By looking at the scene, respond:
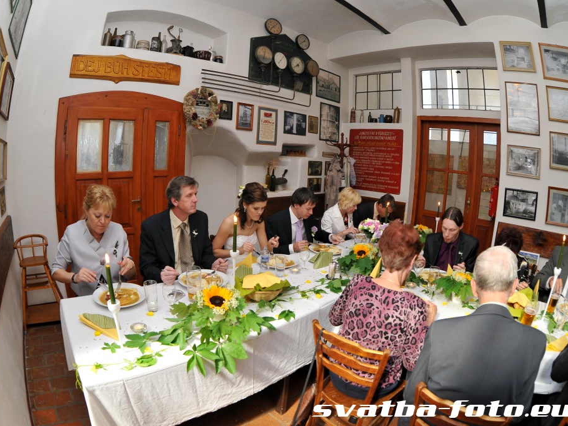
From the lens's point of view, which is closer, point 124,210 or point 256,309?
point 256,309

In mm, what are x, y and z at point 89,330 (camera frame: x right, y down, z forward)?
(-1119, 675, 2106)

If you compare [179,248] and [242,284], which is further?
[179,248]

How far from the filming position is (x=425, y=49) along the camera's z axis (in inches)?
262

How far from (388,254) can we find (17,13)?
401cm

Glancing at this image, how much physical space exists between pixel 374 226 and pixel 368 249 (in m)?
0.62

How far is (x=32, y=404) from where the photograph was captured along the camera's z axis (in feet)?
9.41

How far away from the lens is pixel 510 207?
5.96 meters

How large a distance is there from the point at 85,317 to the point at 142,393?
652 millimetres

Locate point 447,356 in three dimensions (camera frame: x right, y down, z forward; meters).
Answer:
(0.76, 0.67, 1.76)

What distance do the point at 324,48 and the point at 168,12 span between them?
3.44 metres

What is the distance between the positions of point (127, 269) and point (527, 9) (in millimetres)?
6070

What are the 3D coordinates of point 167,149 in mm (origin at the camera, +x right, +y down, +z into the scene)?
(-1695, -924, 5381)

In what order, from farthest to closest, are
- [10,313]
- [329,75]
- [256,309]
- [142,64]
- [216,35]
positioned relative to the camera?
[329,75] > [216,35] > [142,64] > [10,313] > [256,309]

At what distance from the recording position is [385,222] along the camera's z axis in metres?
5.30

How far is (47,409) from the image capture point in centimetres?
282

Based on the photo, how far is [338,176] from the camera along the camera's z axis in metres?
7.90

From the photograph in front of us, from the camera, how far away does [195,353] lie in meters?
1.96

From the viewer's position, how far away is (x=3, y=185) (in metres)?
3.96

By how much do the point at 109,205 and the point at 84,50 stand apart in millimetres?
2821

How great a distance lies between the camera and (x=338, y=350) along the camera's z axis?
210 cm

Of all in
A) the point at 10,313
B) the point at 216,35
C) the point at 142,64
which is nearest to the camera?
the point at 10,313
